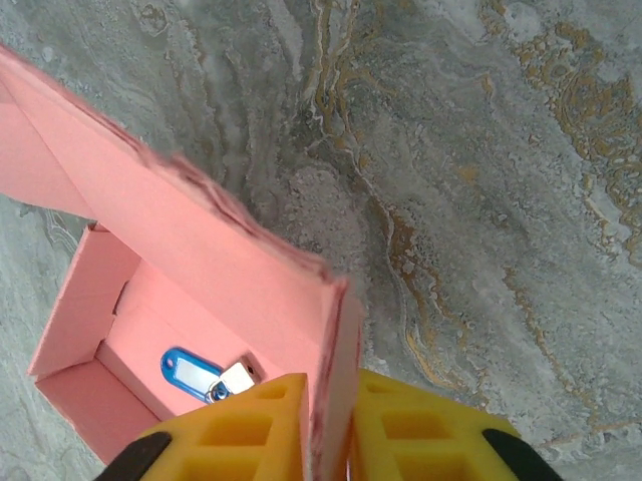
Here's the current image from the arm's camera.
Between the paper box seen at column 74, row 401 and pixel column 413, row 302, the more distant from the lens is the paper box seen at column 74, row 401.
From the look of it, the blue tag seen at column 189, row 372 is 231 millimetres from the camera.
The camera sees pixel column 597, row 20 at a depth of 152 millimetres.
Measured from the camera, the farther of pixel column 343, row 426 and pixel column 77, row 266 is pixel column 77, row 266.
From the camera's viewpoint, the farther of pixel column 522, row 305 and pixel column 451, row 425 is pixel column 522, row 305.
Going straight from the blue tag seen at column 189, row 372 to the paper box seen at column 74, row 401 covers 72 millimetres.
